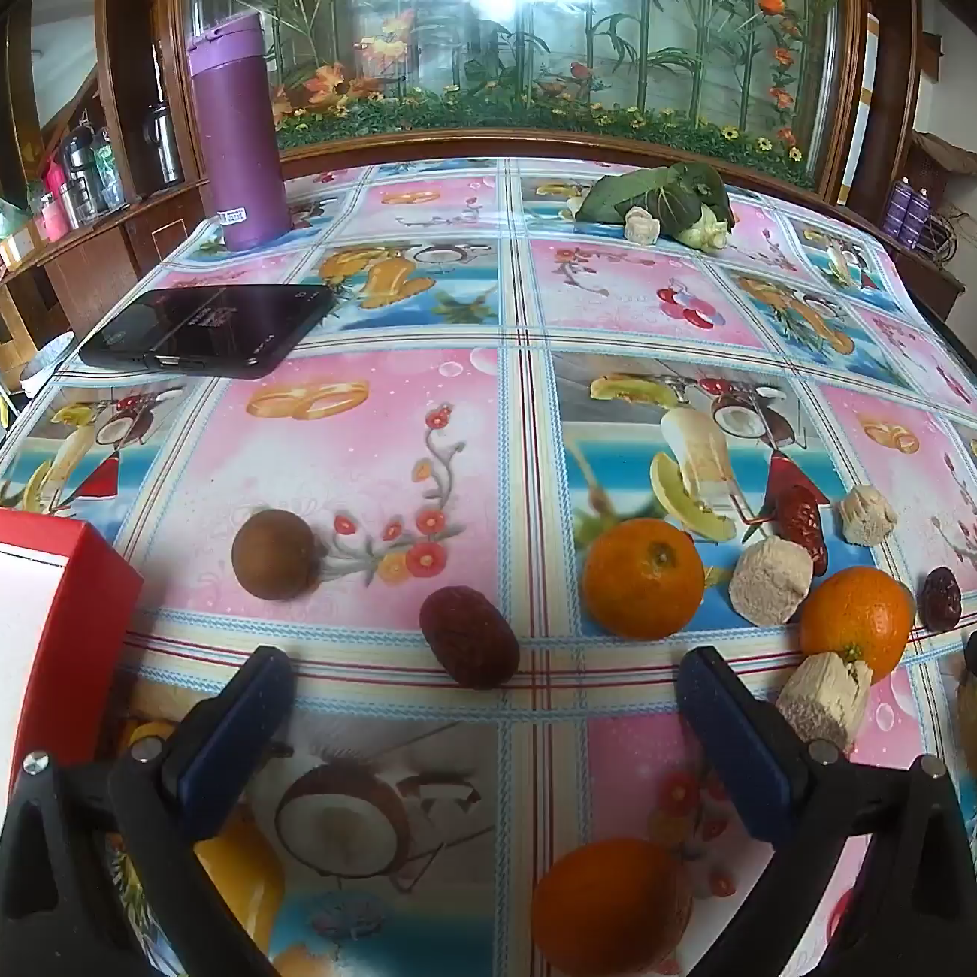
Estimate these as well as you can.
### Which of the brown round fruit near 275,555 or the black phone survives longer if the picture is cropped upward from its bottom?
the black phone

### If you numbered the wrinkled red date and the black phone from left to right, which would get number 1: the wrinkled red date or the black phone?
the black phone

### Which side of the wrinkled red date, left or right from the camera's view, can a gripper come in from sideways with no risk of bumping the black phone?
right

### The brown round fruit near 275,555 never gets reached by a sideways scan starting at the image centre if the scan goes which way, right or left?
right

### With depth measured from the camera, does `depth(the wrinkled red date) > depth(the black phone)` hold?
no

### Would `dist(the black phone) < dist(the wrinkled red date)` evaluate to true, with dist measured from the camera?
no

